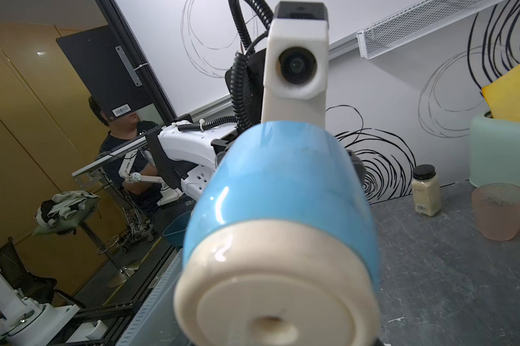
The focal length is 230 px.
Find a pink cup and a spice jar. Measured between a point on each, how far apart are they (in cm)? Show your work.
Pink cup: pixel (499, 199), depth ~ 41.3 cm
Spice jar: pixel (425, 179), depth ~ 50.4 cm
Gap in the image plane ~ 8.3 cm
Depth gap = 50.4 - 41.3 = 9.1 cm
Total distance = sqrt(gap in the image plane**2 + depth gap**2) = sqrt(8.3**2 + 9.1**2) = 12.3 cm
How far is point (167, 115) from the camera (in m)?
0.684
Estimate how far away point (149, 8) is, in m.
0.577
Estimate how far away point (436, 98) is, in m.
0.579
